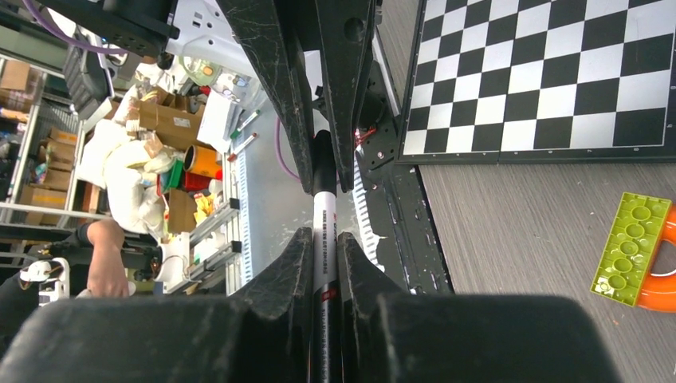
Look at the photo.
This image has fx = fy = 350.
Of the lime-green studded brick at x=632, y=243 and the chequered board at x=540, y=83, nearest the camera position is the lime-green studded brick.
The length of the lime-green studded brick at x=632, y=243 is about 9.5 centimetres.
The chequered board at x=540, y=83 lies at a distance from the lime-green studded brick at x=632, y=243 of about 19.4 centimetres.
